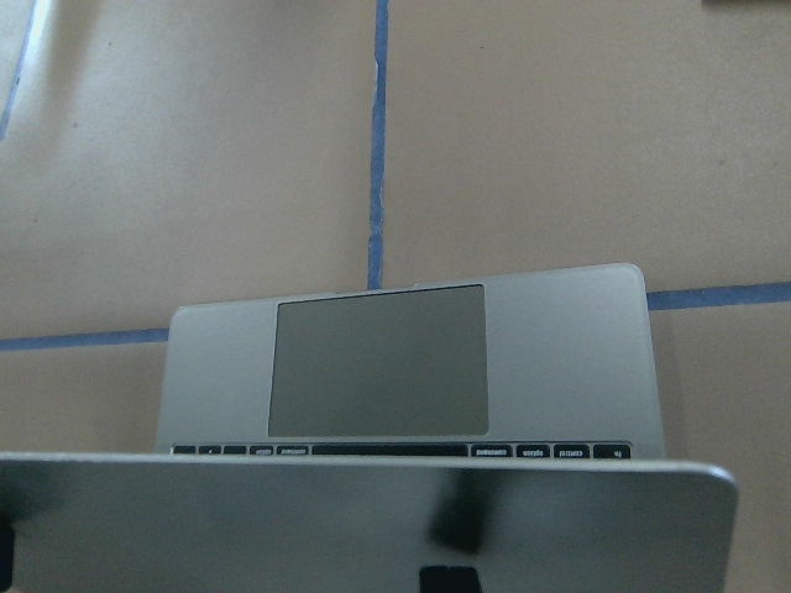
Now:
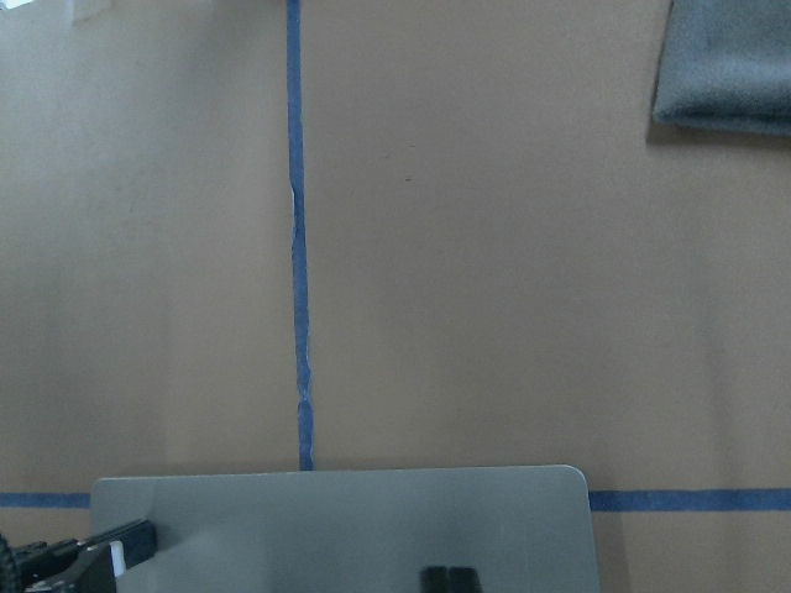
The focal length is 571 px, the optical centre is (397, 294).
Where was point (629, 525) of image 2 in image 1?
[684, 319]
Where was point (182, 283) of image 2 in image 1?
[268, 145]
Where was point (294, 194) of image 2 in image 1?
[377, 67]
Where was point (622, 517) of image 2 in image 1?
[677, 312]
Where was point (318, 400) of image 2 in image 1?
[388, 233]
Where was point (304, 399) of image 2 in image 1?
[376, 233]
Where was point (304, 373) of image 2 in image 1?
[377, 211]
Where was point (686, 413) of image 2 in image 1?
[739, 219]
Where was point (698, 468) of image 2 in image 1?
[751, 266]
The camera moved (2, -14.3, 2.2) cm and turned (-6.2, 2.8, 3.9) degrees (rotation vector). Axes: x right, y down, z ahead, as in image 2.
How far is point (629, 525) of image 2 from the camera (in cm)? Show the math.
Match in image 1: (684, 319)
Lens distortion: small
With the camera's turn undone = (684, 319) rotated by (6.2, -2.8, -3.9) degrees = (650, 239)
Disparity in y = 239 - 525 = -286 px
Pixels from centre = 239 - 294 = -55 px
Depth = (focal length * move down - pixels from centre * move ahead) / disparity = (571 * (-14.3) - (-55) * 2.2) / (-286) = (-8165.3 - (-121)) / (-286) = -8044.3 / (-286) = 28.1 cm
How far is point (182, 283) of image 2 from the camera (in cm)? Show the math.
Match in image 1: (268, 145)
Lens distortion: small
With the camera's turn undone = (268, 145) rotated by (6.2, -2.8, -3.9) degrees = (221, 85)
Disparity in y = 85 - 283 = -198 px
Pixels from centre = 85 - 294 = -209 px
Depth = (focal length * move down - pixels from centre * move ahead) / disparity = (571 * (-14.3) - (-209) * 2.2) / (-198) = (-8165.3 - (-459.8)) / (-198) = -7705.5 / (-198) = 38.9 cm
